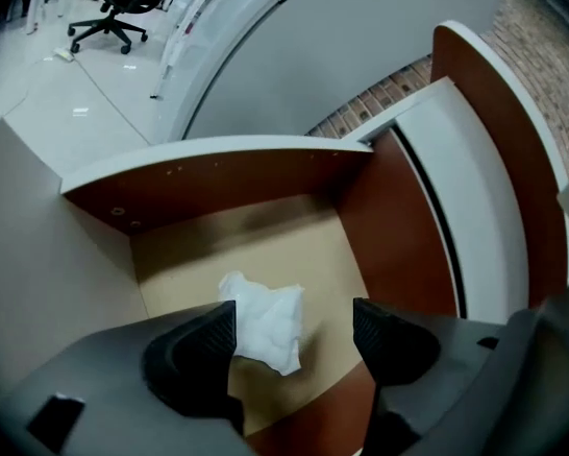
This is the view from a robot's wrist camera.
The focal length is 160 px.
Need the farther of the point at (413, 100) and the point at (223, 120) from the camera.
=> the point at (223, 120)
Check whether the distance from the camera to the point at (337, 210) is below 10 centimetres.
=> no
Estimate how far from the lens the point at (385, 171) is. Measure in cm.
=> 15.6 centimetres
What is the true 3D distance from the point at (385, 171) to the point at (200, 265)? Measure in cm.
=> 23.6 centimetres
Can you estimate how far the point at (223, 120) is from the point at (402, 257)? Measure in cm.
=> 67.6 centimetres
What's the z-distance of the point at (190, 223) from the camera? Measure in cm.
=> 17.2 centimetres
